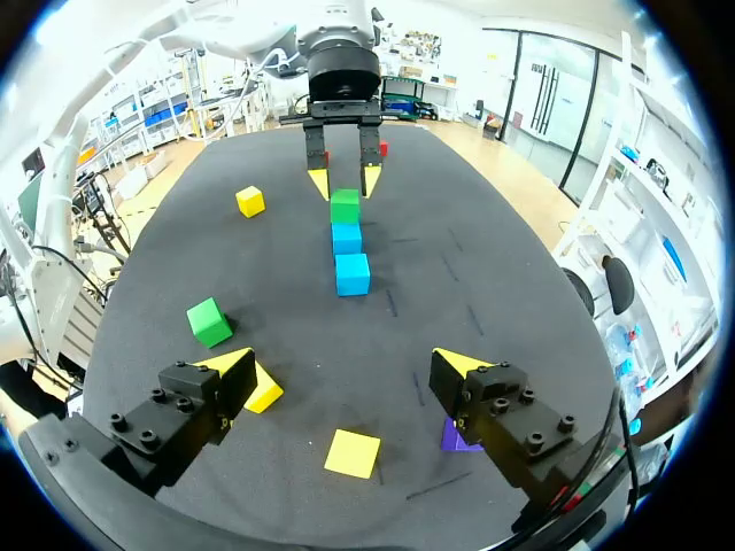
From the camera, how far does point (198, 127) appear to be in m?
2.828

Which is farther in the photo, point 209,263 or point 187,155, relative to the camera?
point 187,155

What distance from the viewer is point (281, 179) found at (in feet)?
1.301

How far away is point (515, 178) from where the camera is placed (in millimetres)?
2322

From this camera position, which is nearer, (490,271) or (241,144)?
(490,271)

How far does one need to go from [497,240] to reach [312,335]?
0.287 m

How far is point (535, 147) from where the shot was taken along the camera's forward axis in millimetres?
2690

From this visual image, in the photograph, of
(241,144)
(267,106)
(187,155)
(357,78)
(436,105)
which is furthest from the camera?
(436,105)

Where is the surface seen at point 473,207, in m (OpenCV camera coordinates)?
(0.206, -0.101, 0.364)

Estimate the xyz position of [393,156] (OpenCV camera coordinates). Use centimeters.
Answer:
(8.9, -23.7, 47.8)

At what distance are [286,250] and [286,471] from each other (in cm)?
23.2

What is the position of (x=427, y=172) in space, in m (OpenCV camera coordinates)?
(0.150, -0.186, 0.437)

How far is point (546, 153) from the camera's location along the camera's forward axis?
2.509 metres

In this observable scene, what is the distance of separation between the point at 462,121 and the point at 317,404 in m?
5.269

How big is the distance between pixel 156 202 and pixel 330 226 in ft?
8.096

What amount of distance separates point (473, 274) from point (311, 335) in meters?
0.196

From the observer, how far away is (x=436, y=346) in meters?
0.205

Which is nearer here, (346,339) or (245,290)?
(346,339)

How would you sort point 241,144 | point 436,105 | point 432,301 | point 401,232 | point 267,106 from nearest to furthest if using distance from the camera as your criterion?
point 432,301 < point 401,232 < point 241,144 < point 267,106 < point 436,105

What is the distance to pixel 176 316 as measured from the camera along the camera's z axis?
8.29 inches

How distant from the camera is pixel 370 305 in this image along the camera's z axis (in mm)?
234

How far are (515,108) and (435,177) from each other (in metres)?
4.500

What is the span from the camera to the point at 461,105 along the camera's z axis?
3.681 m
